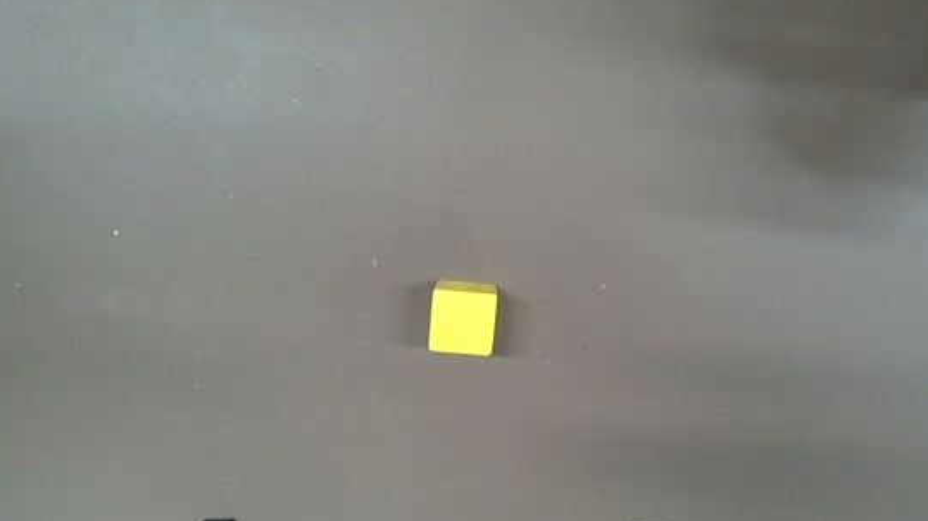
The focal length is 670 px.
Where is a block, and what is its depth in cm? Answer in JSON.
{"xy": [464, 304], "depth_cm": 51.5}
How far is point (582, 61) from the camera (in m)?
0.53
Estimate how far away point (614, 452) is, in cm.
58.6
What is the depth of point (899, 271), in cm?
54.7
